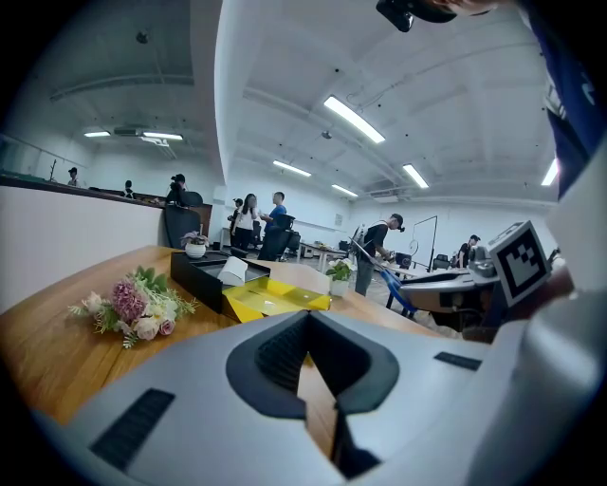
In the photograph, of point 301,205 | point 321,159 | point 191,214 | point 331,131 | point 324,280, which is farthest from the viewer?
point 301,205

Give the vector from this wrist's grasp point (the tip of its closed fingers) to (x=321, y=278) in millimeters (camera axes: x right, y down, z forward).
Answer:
(76, 137, 632)

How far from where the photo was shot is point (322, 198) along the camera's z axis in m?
5.646

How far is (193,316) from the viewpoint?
0.232 metres

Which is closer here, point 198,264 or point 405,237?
point 198,264

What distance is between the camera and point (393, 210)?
4.929 meters

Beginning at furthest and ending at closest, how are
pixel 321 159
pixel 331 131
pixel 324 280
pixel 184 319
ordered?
pixel 321 159, pixel 331 131, pixel 324 280, pixel 184 319

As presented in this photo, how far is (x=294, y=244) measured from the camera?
17.035 ft

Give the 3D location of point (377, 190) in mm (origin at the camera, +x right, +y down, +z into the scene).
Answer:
(2739, -1995, 4972)

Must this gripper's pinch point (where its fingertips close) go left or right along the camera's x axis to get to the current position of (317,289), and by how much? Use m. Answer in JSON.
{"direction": "right", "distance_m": 0.041}

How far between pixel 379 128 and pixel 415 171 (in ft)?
4.149

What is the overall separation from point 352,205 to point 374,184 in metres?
1.319

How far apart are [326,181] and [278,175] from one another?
198.5cm

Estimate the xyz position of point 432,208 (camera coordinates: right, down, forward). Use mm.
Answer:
(4254, -1140, 3787)

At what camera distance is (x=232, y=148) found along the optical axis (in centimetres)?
336.4

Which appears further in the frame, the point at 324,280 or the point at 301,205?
the point at 301,205

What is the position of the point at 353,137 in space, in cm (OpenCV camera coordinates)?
(111.7, -245.1, 280.7)

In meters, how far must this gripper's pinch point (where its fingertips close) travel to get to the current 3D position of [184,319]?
0.283

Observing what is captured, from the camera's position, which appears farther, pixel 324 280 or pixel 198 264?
pixel 324 280

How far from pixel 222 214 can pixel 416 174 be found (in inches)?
218.48

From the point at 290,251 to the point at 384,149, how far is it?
175.14 inches

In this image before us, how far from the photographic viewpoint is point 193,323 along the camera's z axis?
0.214 m

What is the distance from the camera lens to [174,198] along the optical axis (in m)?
0.796

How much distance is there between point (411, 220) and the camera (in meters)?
4.324

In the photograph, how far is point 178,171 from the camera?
3.394 m

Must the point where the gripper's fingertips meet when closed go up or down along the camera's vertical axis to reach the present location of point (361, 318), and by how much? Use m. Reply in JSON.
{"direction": "down", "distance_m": 0.173}

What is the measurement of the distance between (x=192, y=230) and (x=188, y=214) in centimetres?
12.4
